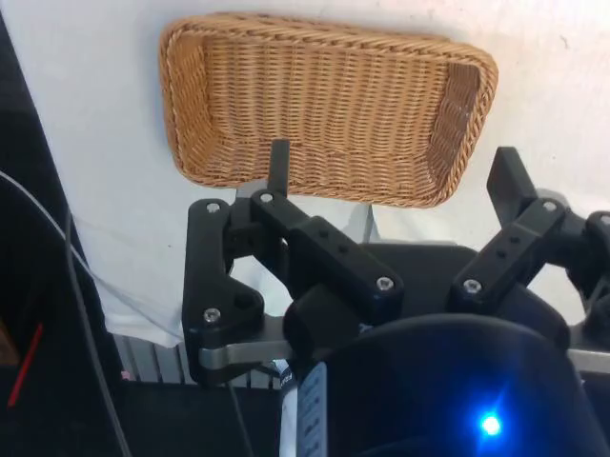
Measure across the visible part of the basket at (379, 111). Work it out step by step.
True span ≈ 29.3 cm
Edge pixels: (163, 92), (481, 126)
Span in pixels = √((481 - 163)² + (126 - 92)²) = 320 px
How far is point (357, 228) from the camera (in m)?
0.73
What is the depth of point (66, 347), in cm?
184.6
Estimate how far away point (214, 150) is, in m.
0.62
